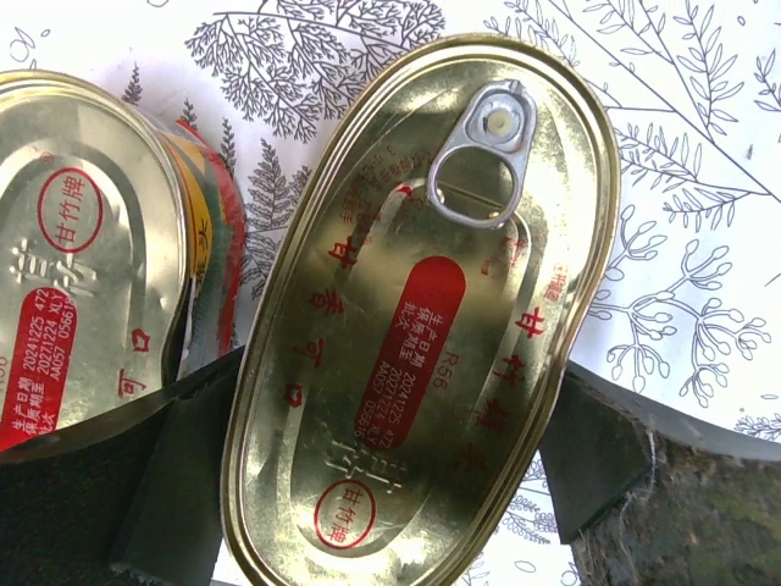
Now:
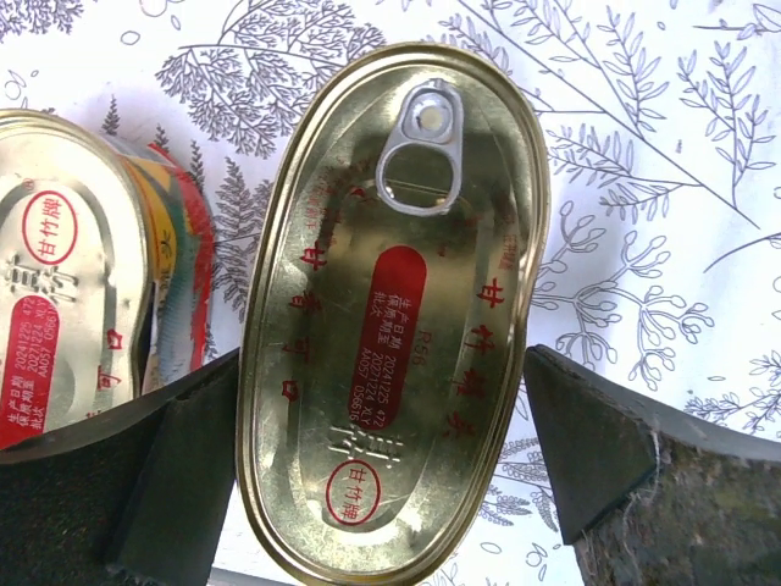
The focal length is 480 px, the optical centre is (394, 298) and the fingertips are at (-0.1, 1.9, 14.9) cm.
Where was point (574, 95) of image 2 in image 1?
[643, 91]
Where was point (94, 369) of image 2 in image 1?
[115, 373]
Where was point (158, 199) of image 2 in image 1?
[196, 184]
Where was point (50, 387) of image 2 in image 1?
[63, 392]
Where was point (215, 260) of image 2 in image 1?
[244, 252]
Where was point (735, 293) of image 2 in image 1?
out of view
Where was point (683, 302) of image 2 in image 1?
[742, 316]
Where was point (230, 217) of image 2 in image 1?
[262, 206]
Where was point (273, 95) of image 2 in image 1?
[318, 73]
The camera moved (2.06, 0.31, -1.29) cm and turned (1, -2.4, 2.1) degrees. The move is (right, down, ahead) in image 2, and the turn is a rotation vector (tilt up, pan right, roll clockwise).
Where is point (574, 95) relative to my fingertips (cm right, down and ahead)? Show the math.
In image 1: (643, 91)
Lens distortion: small
Corrected for the turn = (643, 91) rotated by (-1, 2.4, -2.1) degrees = (659, 87)
Disparity in x = 659 - 574 = 85 px
Pixels from centre = 659 - 394 = 265 px
Depth = (focal length × move right - pixels from centre × move ahead) / disparity = (480 × 2.06 - 265 × (-1.29)) / 85 = (988.8 - (-341.85)) / 85 = 1330.65 / 85 = 15.7 cm
Right of the camera = (x - centre x) × depth / focal length = (574 - 394) × 15.7 / 480 = 5.9 cm
Down from the camera = (y - centre y) × depth / focal length = (95 - 298) × 15.7 / 480 = -6.6 cm
Offset = (right, down, depth) - fingertips = (5.9, -6.6, 15.7) - (-0.1, 1.9, 14.9) = (6.0, -8.5, 0.8) cm
Is that point where the fingertips would close? no
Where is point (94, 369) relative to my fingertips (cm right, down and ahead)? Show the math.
In image 1: (115, 373)
Lens distortion: small
Corrected for the turn = (115, 373) rotated by (-1, 2.4, -2.1) degrees = (143, 389)
Disparity in x = 143 - 94 = 49 px
Pixels from centre = 143 - 394 = -251 px
Depth = (focal length × move right - pixels from centre × move ahead) / disparity = (480 × 2.06 - (-251) × (-1.29)) / 49 = (988.8 - 323.79) / 49 = 665.01 / 49 = 13.6 cm
Right of the camera = (x - centre x) × depth / focal length = (94 - 394) × 13.6 / 480 = -8.5 cm
Down from the camera = (y - centre y) × depth / focal length = (369 - 298) × 13.6 / 480 = 2.0 cm
Offset = (right, down, depth) - fingertips = (-8.5, 2.0, 13.6) - (-0.1, 1.9, 14.9) = (-8.4, 0.1, -1.3) cm
Is that point where the fingertips would close? no
